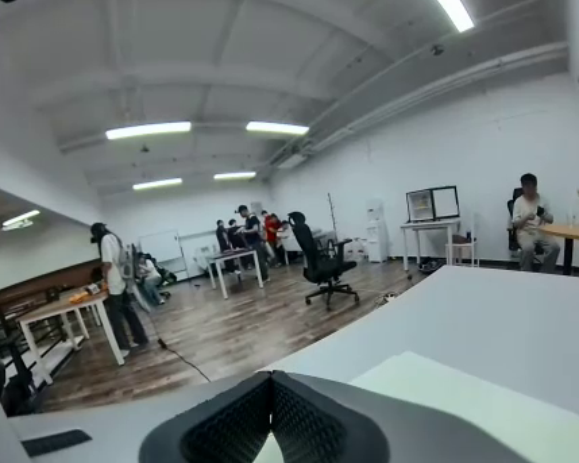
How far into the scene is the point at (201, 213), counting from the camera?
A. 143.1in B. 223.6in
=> B.
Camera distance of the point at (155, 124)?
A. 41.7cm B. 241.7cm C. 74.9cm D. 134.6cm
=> B.
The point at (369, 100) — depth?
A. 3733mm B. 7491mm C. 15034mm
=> A.
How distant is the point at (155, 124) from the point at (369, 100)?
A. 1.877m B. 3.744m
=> B.
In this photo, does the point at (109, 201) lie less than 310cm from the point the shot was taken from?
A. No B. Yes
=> A.
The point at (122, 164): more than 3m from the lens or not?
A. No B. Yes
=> B.
